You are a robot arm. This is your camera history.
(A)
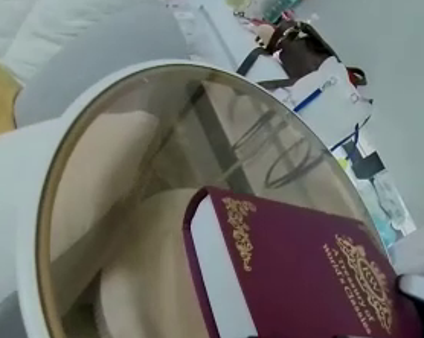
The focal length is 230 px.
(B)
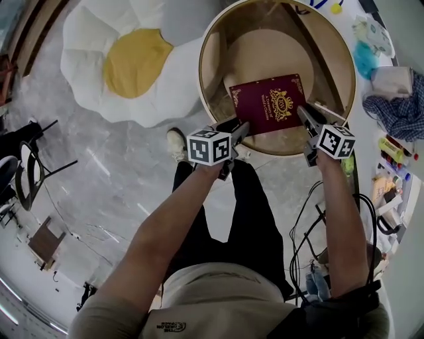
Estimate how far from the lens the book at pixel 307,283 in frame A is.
124 millimeters

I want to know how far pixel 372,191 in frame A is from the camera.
577 millimeters

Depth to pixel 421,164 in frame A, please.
539 millimeters

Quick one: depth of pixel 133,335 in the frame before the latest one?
315 millimeters

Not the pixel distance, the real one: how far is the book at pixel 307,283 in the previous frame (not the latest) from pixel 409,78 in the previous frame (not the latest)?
856 millimeters

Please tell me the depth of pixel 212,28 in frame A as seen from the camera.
990 millimeters

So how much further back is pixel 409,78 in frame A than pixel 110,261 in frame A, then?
230 millimeters

